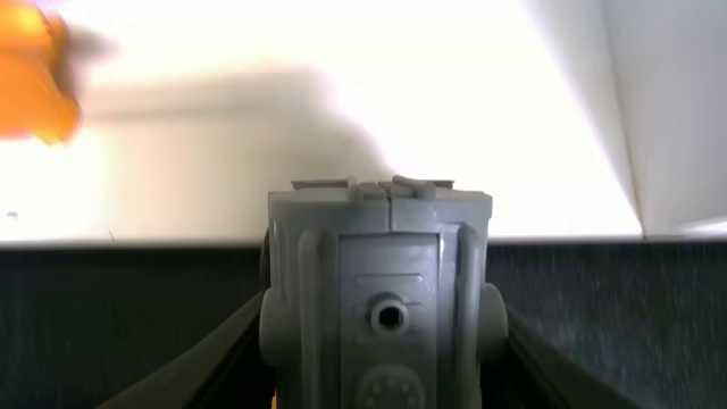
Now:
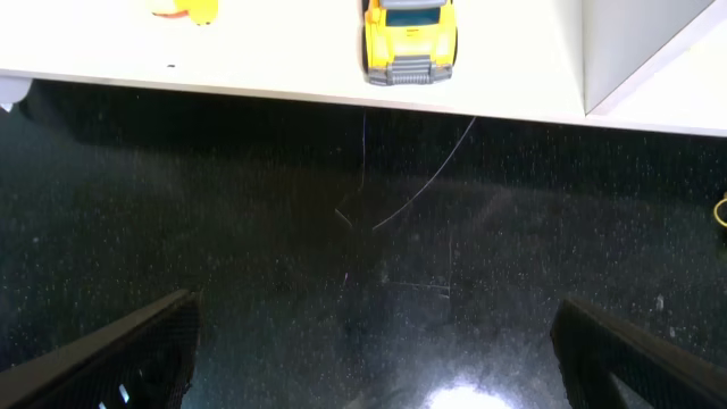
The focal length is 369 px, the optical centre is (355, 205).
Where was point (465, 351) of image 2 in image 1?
out of view
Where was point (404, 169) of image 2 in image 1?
hidden
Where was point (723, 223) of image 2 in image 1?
out of view
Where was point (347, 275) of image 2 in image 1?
out of view
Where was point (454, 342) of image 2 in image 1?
out of view
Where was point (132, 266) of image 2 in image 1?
out of view
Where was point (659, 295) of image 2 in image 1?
out of view
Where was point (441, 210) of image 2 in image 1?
hidden
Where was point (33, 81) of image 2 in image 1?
out of view
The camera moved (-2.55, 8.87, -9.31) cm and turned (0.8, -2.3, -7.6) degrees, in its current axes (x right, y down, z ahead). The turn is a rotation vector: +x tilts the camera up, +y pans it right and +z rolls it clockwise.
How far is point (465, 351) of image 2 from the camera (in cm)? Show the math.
Match in image 1: out of view, so can't triangulate
Depth by eye ≈ 30.2 cm
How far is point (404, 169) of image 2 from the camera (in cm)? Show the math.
Match in image 1: hidden, so can't triangulate
Depth by eye ≈ 34.7 cm
